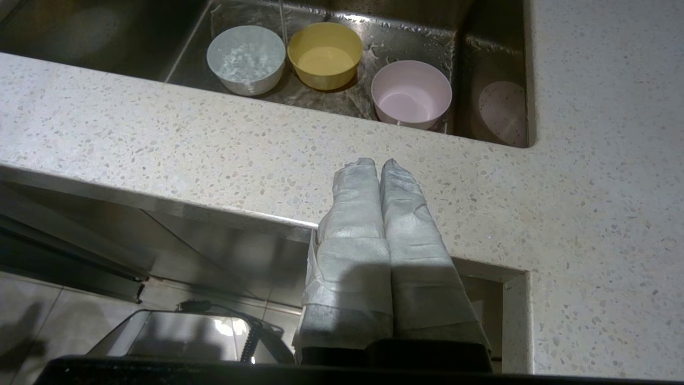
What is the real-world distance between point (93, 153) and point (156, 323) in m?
0.649

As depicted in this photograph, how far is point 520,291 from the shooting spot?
0.234 m

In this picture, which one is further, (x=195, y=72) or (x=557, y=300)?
(x=195, y=72)

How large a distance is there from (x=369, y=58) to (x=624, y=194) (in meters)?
0.455

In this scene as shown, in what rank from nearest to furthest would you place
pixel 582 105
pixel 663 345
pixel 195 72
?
pixel 663 345
pixel 582 105
pixel 195 72

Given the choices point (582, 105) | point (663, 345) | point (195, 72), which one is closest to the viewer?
point (663, 345)

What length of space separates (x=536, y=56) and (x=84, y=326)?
1.235 metres

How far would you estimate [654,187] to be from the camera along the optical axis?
262 mm

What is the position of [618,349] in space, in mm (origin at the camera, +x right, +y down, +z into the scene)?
(172, 97, 212)

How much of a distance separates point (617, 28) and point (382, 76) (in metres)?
0.303

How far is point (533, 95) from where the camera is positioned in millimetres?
304

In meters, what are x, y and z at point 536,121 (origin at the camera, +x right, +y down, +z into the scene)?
(0.164, -0.062, 0.289)

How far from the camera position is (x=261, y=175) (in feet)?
0.844

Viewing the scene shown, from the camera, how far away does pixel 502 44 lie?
405 millimetres

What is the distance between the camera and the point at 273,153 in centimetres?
26.5

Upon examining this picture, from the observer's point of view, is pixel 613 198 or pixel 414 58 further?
pixel 414 58

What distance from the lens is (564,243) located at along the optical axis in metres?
0.241

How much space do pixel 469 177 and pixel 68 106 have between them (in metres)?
0.327

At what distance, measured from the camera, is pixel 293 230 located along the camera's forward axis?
0.837 feet

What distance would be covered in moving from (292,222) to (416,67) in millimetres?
413

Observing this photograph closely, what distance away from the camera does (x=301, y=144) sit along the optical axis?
0.269 m

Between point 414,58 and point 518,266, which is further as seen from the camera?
point 414,58

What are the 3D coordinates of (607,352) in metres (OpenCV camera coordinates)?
(0.165, 0.098, 0.211)
